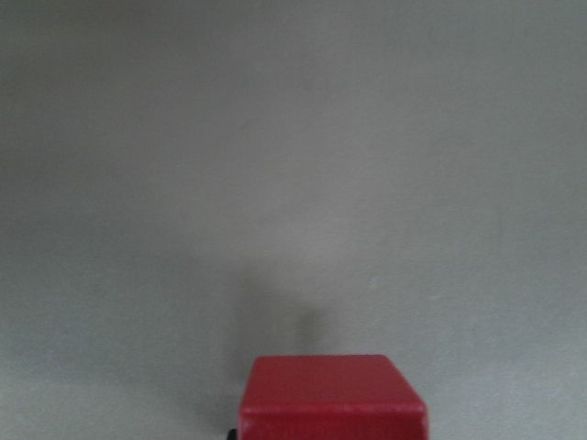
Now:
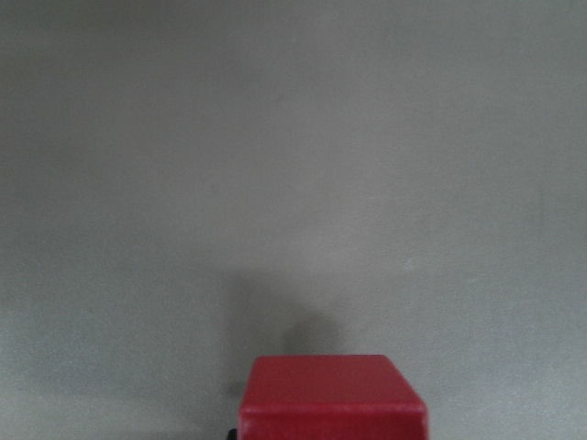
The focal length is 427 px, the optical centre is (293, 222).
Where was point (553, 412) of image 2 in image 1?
[513, 424]
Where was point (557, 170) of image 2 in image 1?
[515, 190]
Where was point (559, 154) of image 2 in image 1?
[517, 175]
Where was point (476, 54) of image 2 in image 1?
[437, 80]
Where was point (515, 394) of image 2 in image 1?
[477, 406]
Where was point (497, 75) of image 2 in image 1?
[457, 100]
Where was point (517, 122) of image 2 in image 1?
[477, 145]
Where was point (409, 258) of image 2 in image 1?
[373, 277]
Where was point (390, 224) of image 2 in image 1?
[355, 244]
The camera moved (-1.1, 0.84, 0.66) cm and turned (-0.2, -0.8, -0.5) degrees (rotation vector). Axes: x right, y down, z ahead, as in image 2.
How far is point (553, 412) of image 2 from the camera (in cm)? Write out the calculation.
In image 1: (513, 424)
Lens distortion: small
Corrected for the turn = (513, 424) rotated by (0.2, 0.8, 0.5) degrees = (518, 426)
Shift in x = 518 - 553 = -35 px
Pixels from centre = 518 - 293 = 225 px
Depth = (focal length × move right - pixels from centre × move ahead) / shift = (427 × (-1.1) - 225 × 0.66) / (-35) = (-469.7 - 148.5) / (-35) = -618.2 / (-35) = 17.7 cm
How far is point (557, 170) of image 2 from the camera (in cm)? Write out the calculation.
In image 1: (515, 190)
Lens distortion: small
Corrected for the turn = (515, 190) rotated by (0.2, 0.8, 0.5) degrees = (523, 190)
Shift in x = 523 - 557 = -34 px
Pixels from centre = 523 - 293 = 230 px
Depth = (focal length × move right - pixels from centre × move ahead) / shift = (427 × (-1.1) - 230 × 0.66) / (-34) = (-469.7 - 151.8) / (-34) = -621.5 / (-34) = 18.3 cm
